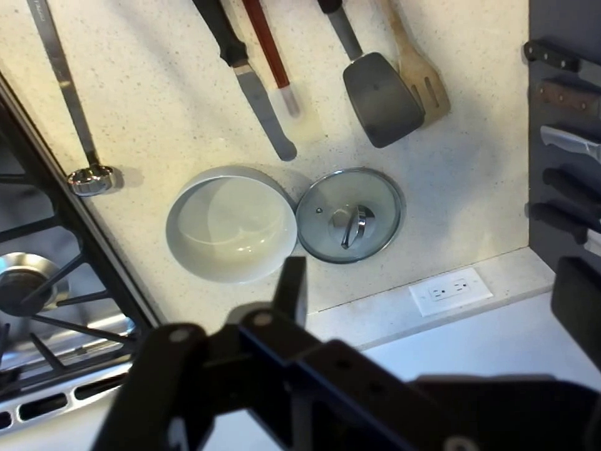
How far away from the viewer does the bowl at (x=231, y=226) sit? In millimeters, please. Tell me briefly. From the lens, the bowl at (x=231, y=226) is about 675 millimeters away.
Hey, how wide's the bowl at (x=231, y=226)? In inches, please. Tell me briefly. The breadth of the bowl at (x=231, y=226) is about 7.0 inches.
